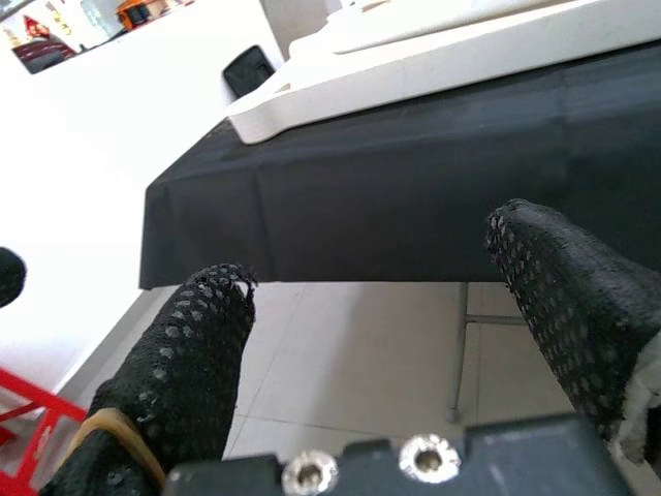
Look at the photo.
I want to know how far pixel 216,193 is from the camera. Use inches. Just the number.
16.2
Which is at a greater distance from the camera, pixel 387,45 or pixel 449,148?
pixel 387,45
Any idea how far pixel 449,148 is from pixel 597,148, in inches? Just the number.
3.4
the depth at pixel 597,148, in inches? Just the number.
9.7
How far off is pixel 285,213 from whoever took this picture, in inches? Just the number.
14.5
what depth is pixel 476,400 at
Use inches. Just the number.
33.1
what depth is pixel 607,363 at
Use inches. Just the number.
2.4
